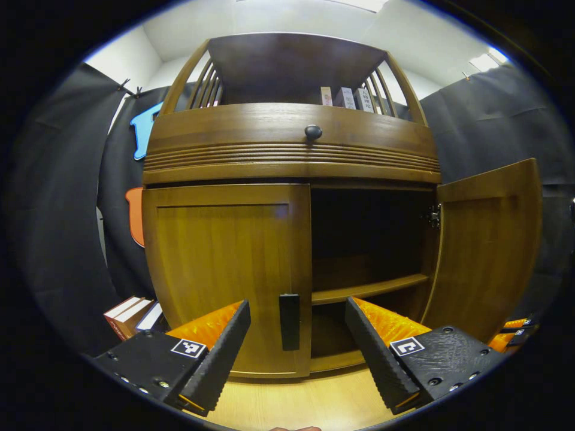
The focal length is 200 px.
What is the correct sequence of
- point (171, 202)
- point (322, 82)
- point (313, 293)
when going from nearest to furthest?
point (171, 202), point (313, 293), point (322, 82)

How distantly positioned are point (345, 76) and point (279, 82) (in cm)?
24.4

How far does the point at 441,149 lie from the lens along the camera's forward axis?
2.186 feet

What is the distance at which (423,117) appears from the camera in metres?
0.27

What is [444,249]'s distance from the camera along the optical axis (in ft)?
0.86

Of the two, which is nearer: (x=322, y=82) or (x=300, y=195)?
(x=300, y=195)

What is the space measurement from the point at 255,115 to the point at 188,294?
0.32 metres

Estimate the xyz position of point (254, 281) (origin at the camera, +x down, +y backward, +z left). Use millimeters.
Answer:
(108, -262, 49)

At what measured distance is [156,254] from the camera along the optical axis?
0.784 ft

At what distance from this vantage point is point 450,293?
0.23m

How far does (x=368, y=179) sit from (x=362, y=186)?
1.5cm

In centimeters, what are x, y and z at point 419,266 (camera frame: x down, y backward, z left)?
(12.5, -32.5, -28.0)

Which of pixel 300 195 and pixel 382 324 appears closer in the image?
pixel 382 324

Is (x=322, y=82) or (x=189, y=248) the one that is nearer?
(x=189, y=248)

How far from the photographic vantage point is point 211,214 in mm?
243

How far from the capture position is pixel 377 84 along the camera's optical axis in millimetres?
466

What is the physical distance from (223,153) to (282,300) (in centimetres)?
25.4

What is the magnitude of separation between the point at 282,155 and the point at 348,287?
27.7 centimetres

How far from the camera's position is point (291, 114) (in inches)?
9.54

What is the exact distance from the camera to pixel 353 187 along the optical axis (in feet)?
0.86

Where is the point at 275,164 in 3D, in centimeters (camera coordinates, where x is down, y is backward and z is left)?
(-7.6, -24.5, 1.7)

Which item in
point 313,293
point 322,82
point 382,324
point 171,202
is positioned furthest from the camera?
point 322,82

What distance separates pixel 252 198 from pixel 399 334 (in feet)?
0.75
